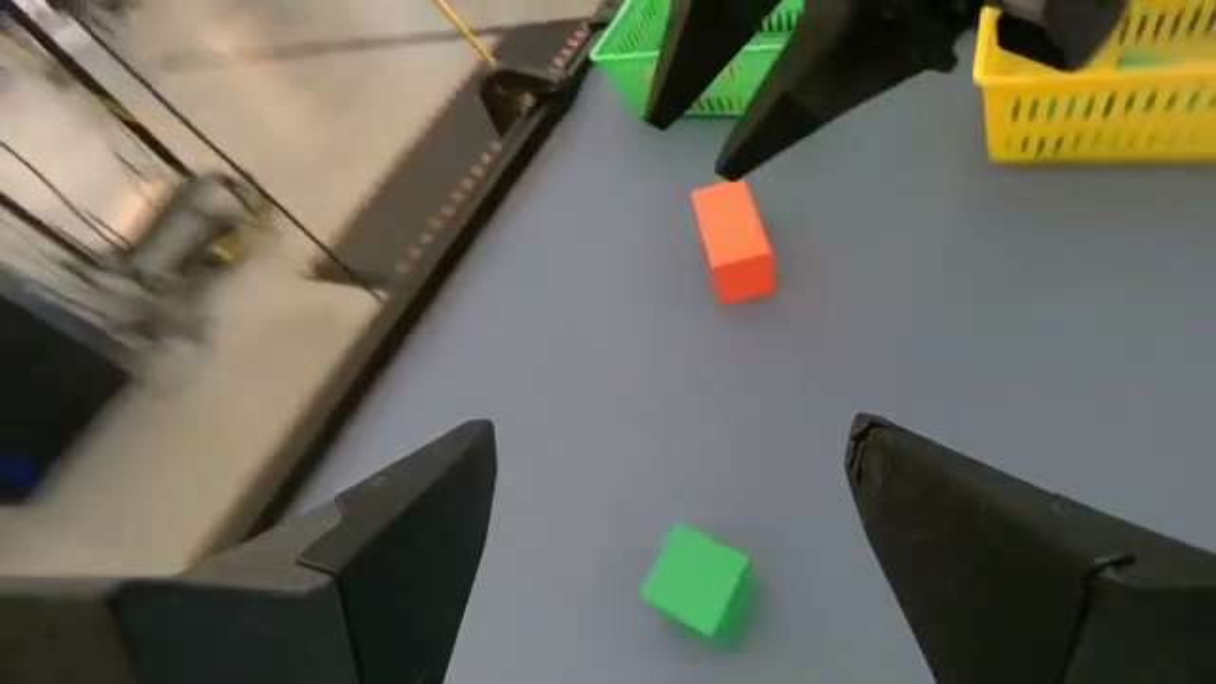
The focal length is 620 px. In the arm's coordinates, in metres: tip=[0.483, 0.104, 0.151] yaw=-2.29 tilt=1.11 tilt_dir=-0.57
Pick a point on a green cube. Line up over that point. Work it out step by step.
Green cube: pixel (698, 578)
Going straight down, the gripper lands at: (764, 674)
Error right in the image ≈ -0.015 m
Error up in the image ≈ 0.024 m
Image right, in the arm's axes = (cos(yaw), sin(yaw)) = (cos(-2.29), sin(-2.29)) = (-0.659, -0.752)
Image up, in the arm's axes = (-sin(yaw), cos(yaw)) = (0.752, -0.659)
Move = error right * image right + error up * image up = -0.015 * (-0.659, -0.752) + 0.024 * (0.752, -0.659) = (0.028, -0.005) m
New position = tip + move = (0.483, 0.104) + (0.028, -0.005) = (0.511, 0.099) m
Distance to move = sqrt(0.028^2 + (-0.005)^2) = 0.028 m
Already lined up (within 0.02 m)? 0.028 >= 0.02, so no
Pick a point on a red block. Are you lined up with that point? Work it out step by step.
Red block: pixel (736, 242)
Going straight down, the gripper lands at: (764, 674)
Error right in the image ≈ 0.020 m (as if seen from straight overhead; perspective puts the point's pixel left of the landing spot)
Error up in the image ≈ 0.185 m
Image right, in the arm's axes = (cos(yaw), sin(yaw)) = (cos(-2.29), sin(-2.29)) = (-0.659, -0.752)
Image up, in the arm's axes = (-sin(yaw), cos(yaw)) = (0.752, -0.659)
Move = error right * image right + error up * image up = 0.020 * (-0.659, -0.752) + 0.185 * (0.752, -0.659) = (0.126, -0.137) m
New position = tip + move = (0.483, 0.104) + (0.126, -0.137) = (0.609, -0.033) m
Distance to move = sqrt(0.126^2 + (-0.137)^2) = 0.186 m
Lined up (within 0.02 m)? 0.186 >= 0.02, so no
